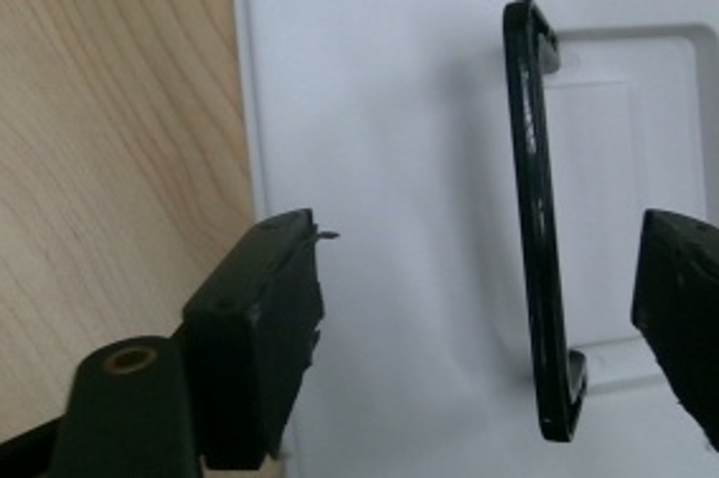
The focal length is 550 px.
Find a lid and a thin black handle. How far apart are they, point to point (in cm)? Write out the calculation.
Lid: pixel (392, 67), depth ~ 15.8 cm
Thin black handle: pixel (537, 207), depth ~ 12.4 cm
Difference across the image ~ 5.4 cm
Depth difference = 15.8 - 12.4 = 3.4 cm
Distance = sqrt(difference across the image**2 + depth difference**2) = sqrt(5.4**2 + 3.4**2) = 6.4 cm
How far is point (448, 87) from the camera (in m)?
0.160
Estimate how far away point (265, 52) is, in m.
0.153
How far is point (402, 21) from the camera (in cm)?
15.7
